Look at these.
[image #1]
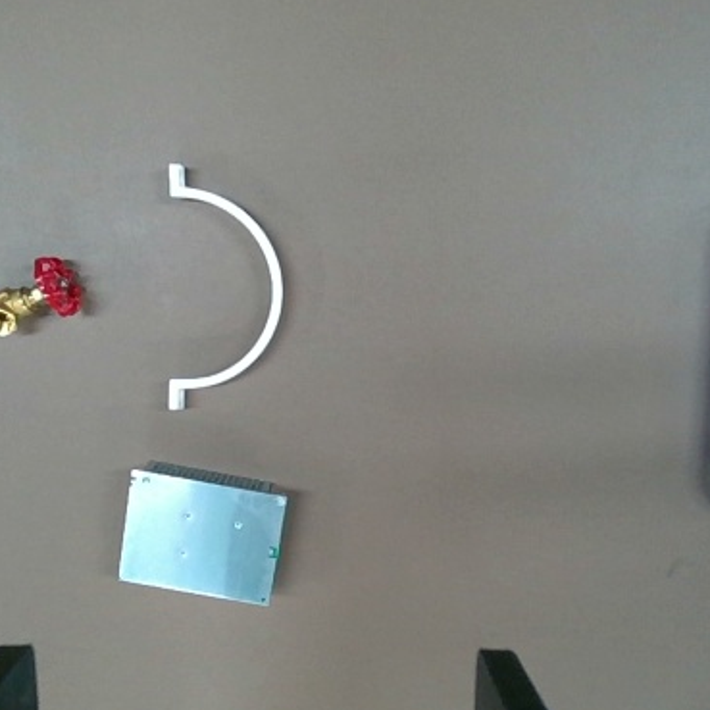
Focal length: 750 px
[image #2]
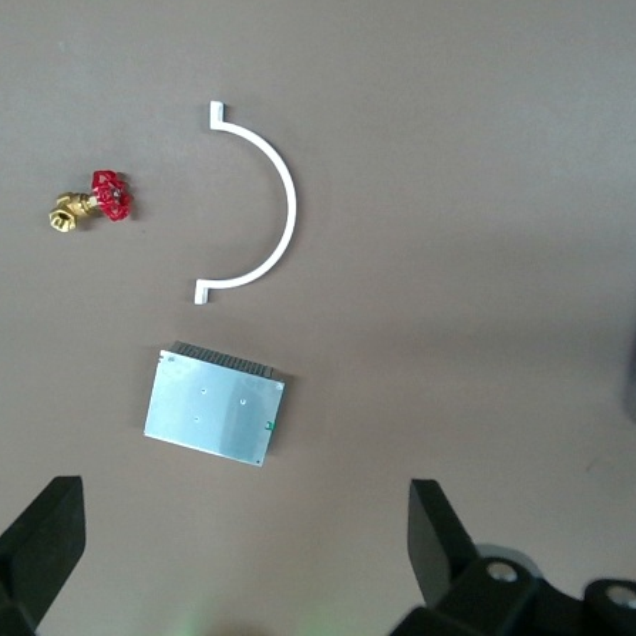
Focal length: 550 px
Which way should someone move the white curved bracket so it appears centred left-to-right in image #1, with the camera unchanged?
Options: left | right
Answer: right
